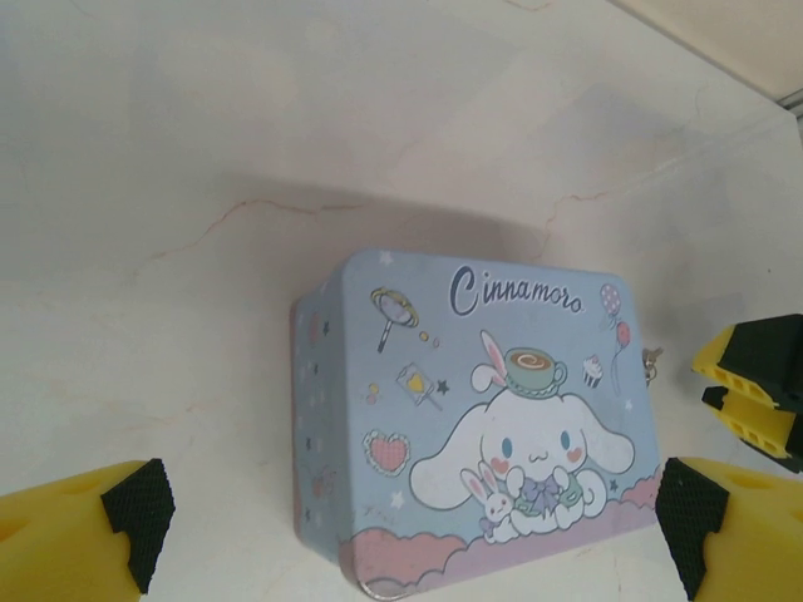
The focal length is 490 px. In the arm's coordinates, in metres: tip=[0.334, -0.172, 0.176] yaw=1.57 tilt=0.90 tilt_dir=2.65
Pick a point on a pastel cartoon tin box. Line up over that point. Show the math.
Pastel cartoon tin box: at (474, 432)
Spot straight below the gripper: (236, 465)
Error right in the image ~ 0.079 m
Error up in the image ~ 0.012 m
Image right, in the arm's axes = (cos(yaw), sin(yaw)) = (cos(1.57), sin(1.57)) = (0.001, 1.000)
Image up, in the arm's axes = (-sin(yaw), cos(yaw)) = (-1.000, 0.001)
Move = error right * image right + error up * image up = 0.079 * (0.001, 1.000) + 0.012 * (-1.000, 0.001) = (-0.012, 0.079) m
New position = tip + move = (0.334, -0.172) + (-0.012, 0.079) = (0.322, -0.093) m
Length of the move = sqrt((-0.012)**2 + 0.079**2) = 0.080 m
Lined up to begin with (within 0.02 m)? 0.080 >= 0.02, so no
